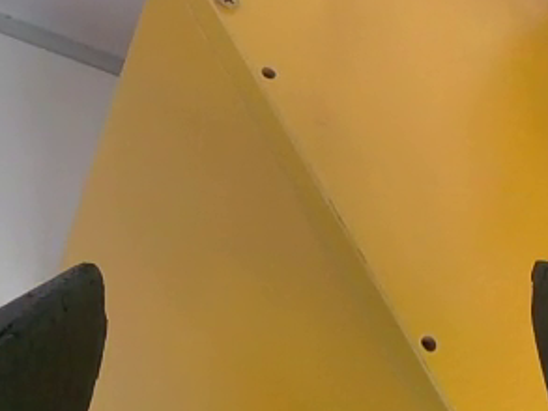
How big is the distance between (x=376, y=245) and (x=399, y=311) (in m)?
0.022

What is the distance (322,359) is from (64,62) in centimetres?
50.4

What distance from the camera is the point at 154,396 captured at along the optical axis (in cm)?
38.4

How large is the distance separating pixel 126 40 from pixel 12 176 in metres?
0.175

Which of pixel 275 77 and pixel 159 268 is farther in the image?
pixel 159 268

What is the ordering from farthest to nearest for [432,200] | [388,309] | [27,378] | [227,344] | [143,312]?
[143,312], [227,344], [432,200], [388,309], [27,378]

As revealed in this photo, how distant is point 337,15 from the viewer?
272 mm

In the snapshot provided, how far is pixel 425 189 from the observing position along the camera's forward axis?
9.49 inches

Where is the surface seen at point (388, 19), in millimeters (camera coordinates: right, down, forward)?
(45, -73, 282)

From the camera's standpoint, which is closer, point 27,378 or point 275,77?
point 27,378

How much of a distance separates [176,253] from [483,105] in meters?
0.143

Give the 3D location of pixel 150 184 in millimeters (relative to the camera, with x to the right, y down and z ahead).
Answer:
(-54, -10, 325)

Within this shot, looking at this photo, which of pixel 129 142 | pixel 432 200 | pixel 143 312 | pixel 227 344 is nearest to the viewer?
pixel 432 200

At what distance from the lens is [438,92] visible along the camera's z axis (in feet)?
0.890

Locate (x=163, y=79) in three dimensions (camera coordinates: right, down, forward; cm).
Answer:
(-4.3, -5.0, 29.2)

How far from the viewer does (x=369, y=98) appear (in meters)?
0.255

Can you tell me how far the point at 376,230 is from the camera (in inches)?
8.83

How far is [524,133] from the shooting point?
0.279 metres

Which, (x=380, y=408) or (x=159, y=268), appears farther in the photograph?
(x=159, y=268)

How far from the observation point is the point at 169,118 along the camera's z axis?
29.5 centimetres

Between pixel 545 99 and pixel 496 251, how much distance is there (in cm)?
9.3

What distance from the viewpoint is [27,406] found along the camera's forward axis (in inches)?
4.49

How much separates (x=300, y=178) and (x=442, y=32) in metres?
0.105
